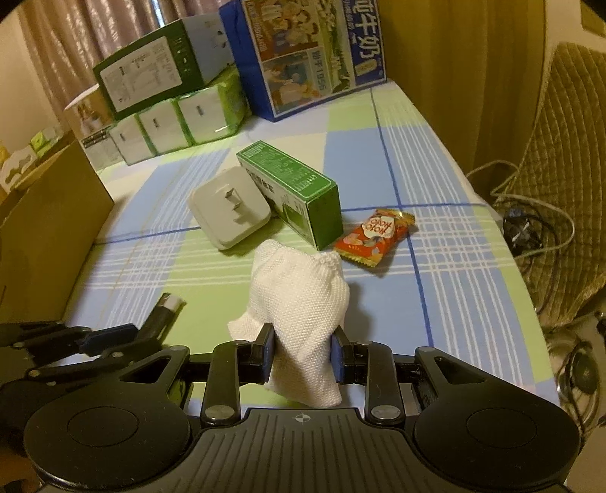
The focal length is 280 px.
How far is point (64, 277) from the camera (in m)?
0.26
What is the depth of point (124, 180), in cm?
43.7
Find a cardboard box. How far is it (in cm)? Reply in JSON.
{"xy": [66, 228], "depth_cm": 27.2}
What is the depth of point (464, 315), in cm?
17.7
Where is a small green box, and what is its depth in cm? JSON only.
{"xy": [303, 197], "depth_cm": 20.3}
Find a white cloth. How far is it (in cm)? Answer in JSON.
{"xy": [299, 291], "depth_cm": 13.0}
